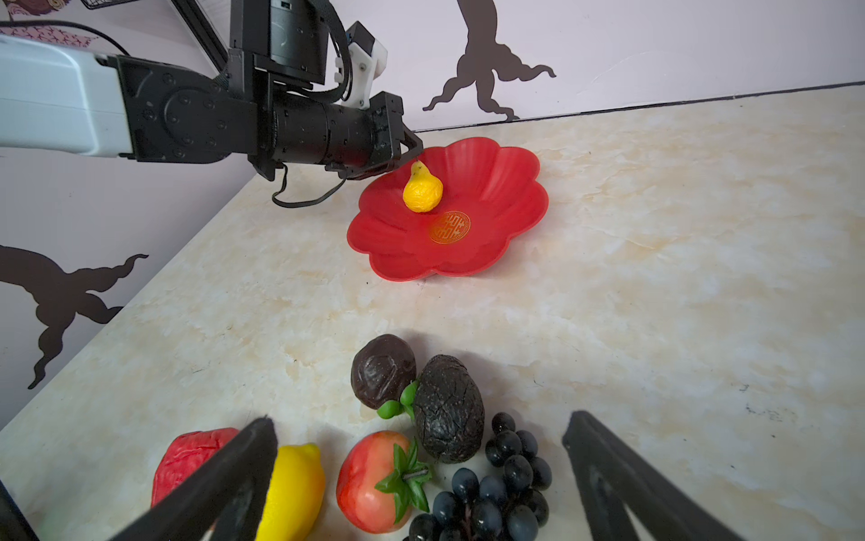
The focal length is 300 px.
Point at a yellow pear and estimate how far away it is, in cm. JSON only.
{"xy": [422, 190], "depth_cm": 41.7}
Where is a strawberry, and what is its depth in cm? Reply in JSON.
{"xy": [375, 482], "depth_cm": 21.1}
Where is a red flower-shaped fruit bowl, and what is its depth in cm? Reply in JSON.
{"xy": [495, 196], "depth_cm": 42.1}
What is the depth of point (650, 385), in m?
0.241
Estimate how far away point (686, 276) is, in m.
0.287
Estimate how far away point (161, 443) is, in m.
0.341
